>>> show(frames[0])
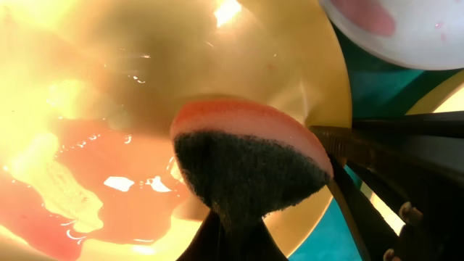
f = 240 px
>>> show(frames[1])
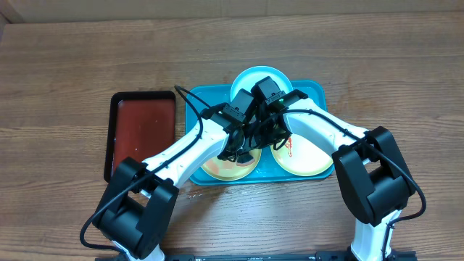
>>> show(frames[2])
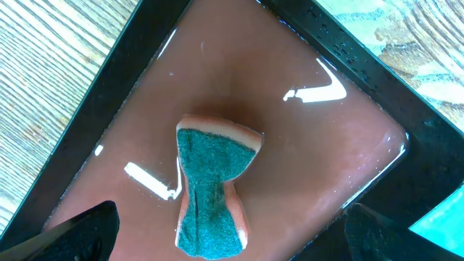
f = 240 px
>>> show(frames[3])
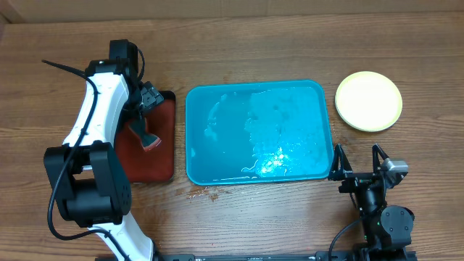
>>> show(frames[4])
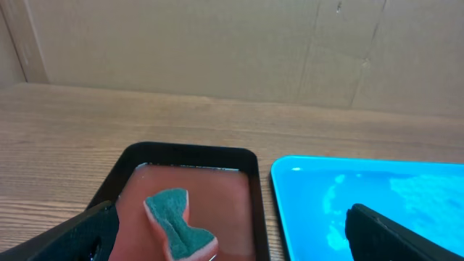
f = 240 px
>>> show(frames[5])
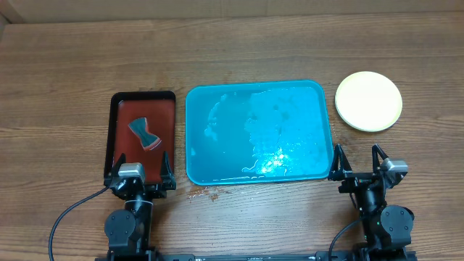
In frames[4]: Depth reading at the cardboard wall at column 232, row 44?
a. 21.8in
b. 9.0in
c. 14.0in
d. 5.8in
a.
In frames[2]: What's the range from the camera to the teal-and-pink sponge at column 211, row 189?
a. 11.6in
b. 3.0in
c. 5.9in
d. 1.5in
c.
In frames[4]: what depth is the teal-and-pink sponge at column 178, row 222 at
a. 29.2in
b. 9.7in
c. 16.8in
b.
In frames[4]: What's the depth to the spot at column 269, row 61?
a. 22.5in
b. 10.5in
a.
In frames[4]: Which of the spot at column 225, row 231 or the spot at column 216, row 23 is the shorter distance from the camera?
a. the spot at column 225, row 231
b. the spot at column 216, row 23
a.
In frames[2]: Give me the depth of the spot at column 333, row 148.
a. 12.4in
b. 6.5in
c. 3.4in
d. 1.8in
b.
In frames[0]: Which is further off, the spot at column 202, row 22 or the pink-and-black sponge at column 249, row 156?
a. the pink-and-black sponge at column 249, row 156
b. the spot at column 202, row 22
b.
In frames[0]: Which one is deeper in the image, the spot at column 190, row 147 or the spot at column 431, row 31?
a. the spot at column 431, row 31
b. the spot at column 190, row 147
a.
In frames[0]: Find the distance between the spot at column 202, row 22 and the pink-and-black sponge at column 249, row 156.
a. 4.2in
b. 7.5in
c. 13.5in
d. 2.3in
d.
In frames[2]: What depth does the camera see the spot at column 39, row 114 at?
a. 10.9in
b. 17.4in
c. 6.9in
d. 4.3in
c.
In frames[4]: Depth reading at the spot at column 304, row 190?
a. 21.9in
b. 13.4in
b.
